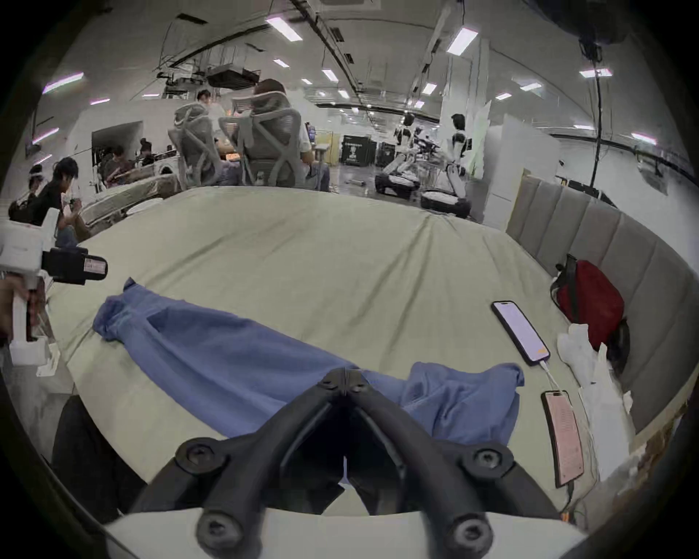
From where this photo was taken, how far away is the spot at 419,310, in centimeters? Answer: 33.5 cm
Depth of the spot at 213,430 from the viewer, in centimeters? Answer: 13.8 cm
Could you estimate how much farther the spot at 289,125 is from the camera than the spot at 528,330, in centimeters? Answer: 53.3 cm
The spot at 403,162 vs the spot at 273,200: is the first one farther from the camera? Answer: yes
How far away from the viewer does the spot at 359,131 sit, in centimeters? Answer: 595.4 cm
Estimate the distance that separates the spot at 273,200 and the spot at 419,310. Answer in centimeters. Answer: 73.6 cm
